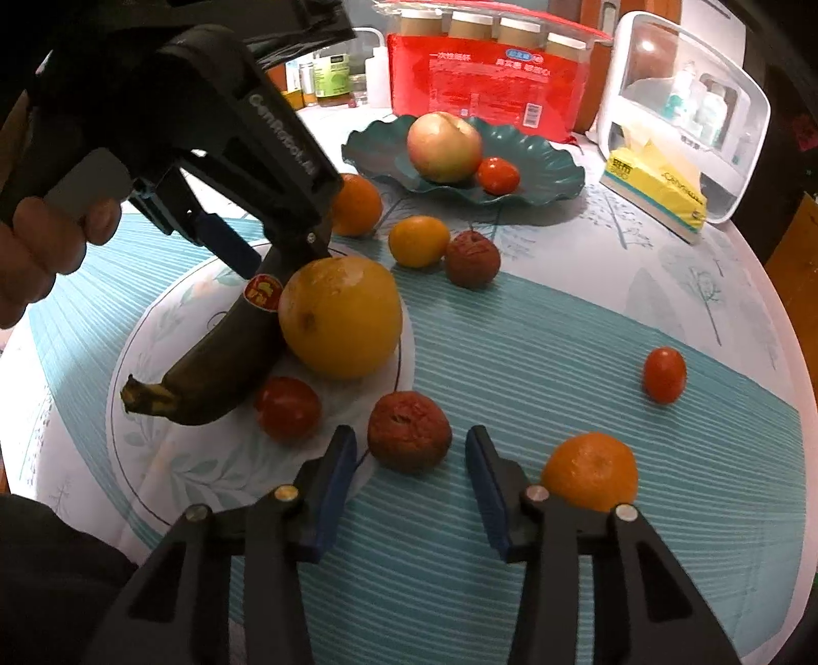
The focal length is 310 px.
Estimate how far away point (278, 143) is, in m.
0.071
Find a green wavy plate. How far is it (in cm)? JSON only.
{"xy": [552, 178], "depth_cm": 25.2}
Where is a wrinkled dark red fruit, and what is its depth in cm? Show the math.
Pixel: (409, 432)
Edge pixels: (371, 415), (447, 450)
Span in the image = sqrt((447 - 371)^2 + (450 - 415)^2) = 84 px
Physical span ≈ 3.1 cm
Depth = focal length * physical span / span in the image = 310 * 3.1 / 84 = 11.4 cm
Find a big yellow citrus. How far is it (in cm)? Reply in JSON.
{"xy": [340, 317], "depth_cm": 11.1}
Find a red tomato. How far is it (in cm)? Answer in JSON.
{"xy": [287, 408], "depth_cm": 11.4}
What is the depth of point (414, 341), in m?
0.157
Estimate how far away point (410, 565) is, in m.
0.100
